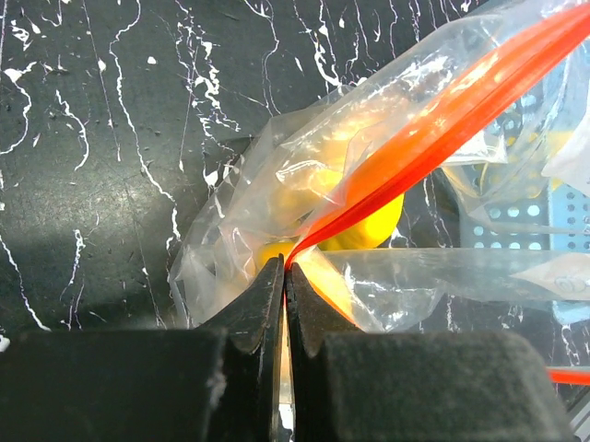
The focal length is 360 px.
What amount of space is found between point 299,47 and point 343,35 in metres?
0.05

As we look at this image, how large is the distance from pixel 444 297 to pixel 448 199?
92mm

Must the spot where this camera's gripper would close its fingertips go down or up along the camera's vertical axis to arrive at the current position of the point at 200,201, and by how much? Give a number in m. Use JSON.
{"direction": "up", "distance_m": 0.032}

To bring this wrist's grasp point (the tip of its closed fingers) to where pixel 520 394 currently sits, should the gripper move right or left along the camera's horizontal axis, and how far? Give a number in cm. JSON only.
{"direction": "right", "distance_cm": 2.1}

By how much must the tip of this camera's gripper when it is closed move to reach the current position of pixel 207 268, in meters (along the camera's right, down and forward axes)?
(-0.045, 0.007, 0.062)

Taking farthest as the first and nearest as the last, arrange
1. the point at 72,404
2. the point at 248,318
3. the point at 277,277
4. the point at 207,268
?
the point at 207,268, the point at 277,277, the point at 248,318, the point at 72,404

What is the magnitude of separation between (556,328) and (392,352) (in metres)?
0.54

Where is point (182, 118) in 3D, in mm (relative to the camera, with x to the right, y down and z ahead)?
(-62, -62, 211)

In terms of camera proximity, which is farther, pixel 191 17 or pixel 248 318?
pixel 191 17

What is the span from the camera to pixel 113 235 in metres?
0.19

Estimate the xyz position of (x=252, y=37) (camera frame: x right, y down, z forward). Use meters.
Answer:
(-0.024, -0.123, 0.237)

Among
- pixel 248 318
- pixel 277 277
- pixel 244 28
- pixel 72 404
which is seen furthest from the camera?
pixel 244 28

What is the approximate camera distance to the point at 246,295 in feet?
0.34

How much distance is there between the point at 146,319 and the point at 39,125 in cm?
11.2

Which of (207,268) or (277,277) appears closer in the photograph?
(277,277)

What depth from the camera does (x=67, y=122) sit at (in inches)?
7.08

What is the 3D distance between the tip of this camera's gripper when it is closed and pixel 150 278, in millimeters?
89

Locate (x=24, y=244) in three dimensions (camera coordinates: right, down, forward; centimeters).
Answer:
(-12.5, 1.0, 16.9)

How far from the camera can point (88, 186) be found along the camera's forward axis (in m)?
0.18

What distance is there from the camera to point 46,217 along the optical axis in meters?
0.17

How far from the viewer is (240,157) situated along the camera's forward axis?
229 mm

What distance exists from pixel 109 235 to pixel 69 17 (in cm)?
11.3

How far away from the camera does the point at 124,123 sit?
0.19m

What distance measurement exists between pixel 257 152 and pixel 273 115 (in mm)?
29

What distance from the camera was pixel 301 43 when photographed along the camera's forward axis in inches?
10.15

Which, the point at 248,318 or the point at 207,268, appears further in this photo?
the point at 207,268

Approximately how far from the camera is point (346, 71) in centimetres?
27.9
